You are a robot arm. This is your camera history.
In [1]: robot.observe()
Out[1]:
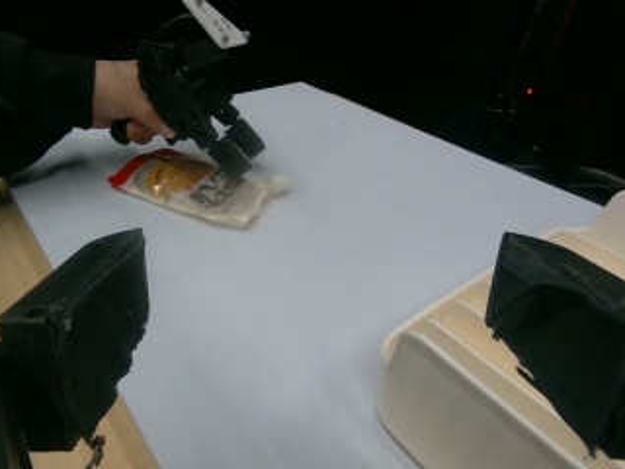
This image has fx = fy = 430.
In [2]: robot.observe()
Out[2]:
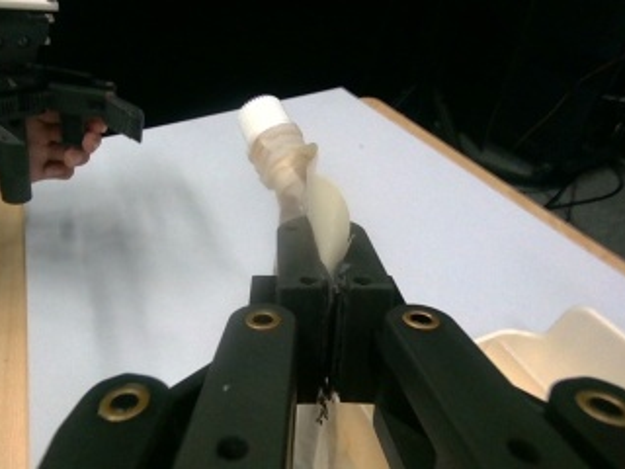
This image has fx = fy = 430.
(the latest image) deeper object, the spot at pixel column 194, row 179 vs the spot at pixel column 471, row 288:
the spot at pixel column 194, row 179
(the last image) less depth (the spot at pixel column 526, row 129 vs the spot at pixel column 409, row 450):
the spot at pixel column 409, row 450
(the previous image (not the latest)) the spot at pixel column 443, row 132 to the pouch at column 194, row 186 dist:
1458 mm
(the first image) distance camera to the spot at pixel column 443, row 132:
1676 mm
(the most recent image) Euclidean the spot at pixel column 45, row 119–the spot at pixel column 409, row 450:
375 mm
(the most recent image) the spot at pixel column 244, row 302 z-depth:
369 mm
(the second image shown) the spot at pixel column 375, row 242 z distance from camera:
433 mm
